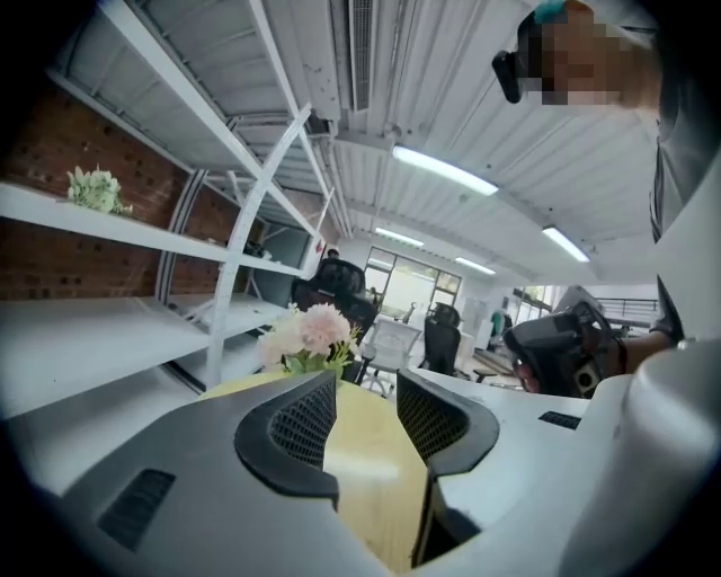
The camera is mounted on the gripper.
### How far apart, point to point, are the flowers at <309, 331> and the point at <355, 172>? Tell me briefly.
The distance from the flowers at <309, 331> to the point at <355, 172> is 3.02 metres.

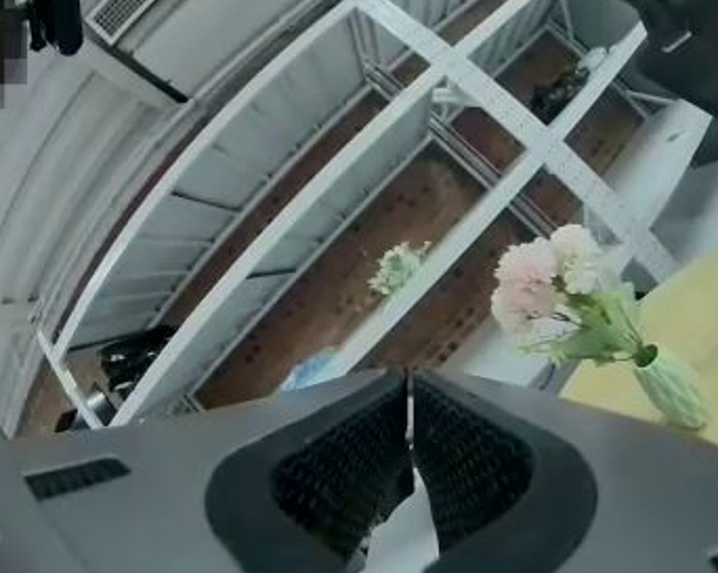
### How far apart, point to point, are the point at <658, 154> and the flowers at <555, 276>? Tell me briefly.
The distance from the point at <658, 154> to the flowers at <555, 276> is 1.24 metres.

